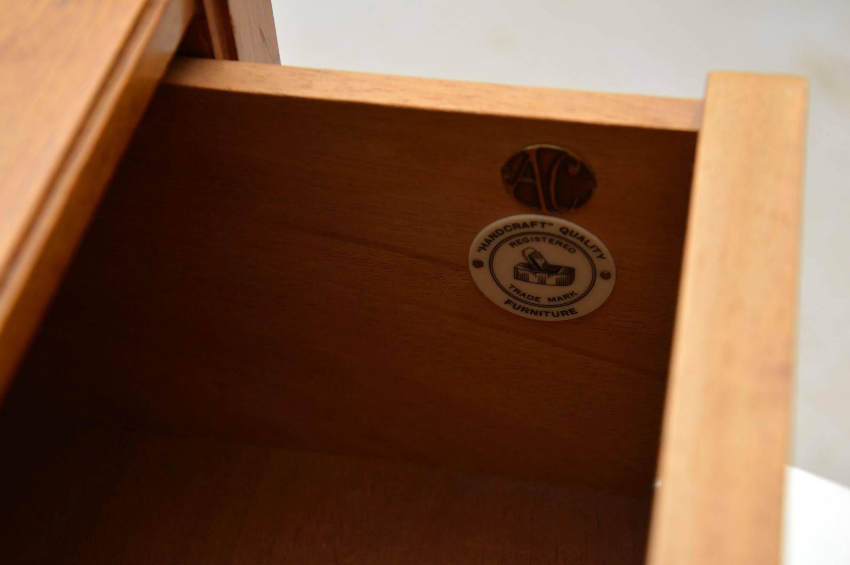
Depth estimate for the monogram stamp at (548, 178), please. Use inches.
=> ~10.9 in.
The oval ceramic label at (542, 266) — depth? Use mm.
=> ~298 mm.
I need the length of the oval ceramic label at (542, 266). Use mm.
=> ~40 mm.
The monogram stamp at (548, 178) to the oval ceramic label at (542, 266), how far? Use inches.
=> ~1.2 in.
